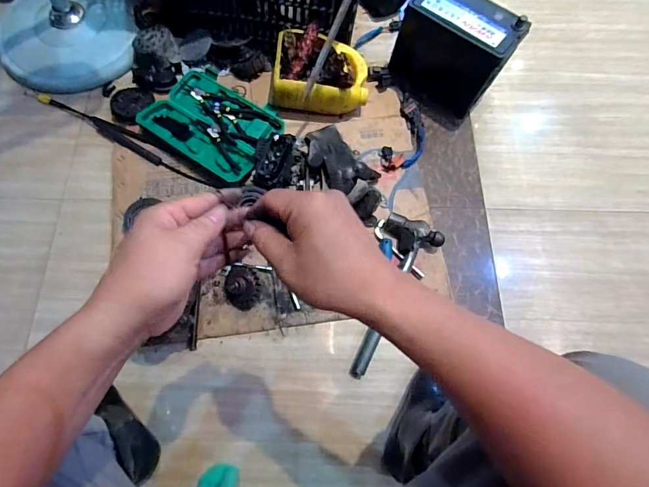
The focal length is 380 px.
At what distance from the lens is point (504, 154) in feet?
3.07

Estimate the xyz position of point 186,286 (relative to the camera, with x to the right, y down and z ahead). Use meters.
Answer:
(-0.099, 0.030, 0.270)

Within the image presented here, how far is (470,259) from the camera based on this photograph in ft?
2.83

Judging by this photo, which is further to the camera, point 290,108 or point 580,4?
point 580,4

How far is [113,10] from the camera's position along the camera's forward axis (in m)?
0.96

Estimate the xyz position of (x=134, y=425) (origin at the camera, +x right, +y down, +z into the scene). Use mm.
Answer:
(-320, 303, 634)

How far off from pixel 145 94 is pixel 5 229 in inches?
17.35

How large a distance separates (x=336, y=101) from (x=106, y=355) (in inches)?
30.15

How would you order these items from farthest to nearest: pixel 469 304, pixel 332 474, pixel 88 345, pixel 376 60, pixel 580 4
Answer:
1. pixel 580 4
2. pixel 376 60
3. pixel 469 304
4. pixel 332 474
5. pixel 88 345

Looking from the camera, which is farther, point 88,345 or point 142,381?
point 142,381

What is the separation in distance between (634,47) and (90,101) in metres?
1.39

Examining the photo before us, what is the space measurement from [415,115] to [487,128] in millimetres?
175

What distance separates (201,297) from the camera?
772 millimetres

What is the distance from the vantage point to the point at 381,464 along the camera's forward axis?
726 millimetres

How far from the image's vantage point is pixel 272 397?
0.74 meters

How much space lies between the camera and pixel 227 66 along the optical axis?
93.6cm

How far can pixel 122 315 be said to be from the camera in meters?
0.24

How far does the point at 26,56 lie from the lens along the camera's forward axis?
0.90m

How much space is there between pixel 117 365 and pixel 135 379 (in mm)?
527

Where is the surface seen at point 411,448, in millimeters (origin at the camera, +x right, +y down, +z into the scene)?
(129, 308, 613)

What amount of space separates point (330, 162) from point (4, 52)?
0.90m

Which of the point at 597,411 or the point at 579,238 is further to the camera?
the point at 579,238

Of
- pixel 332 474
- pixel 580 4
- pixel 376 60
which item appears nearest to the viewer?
pixel 332 474
